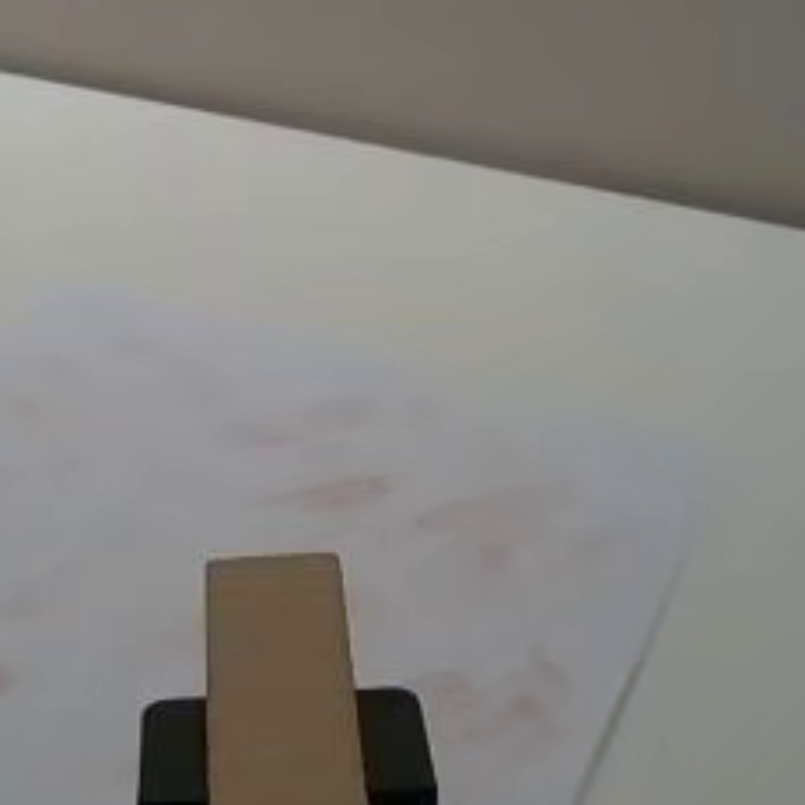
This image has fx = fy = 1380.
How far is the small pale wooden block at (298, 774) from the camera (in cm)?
15.5
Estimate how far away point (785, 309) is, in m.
0.410
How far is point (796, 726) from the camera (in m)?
0.287
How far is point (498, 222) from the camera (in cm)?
45.4
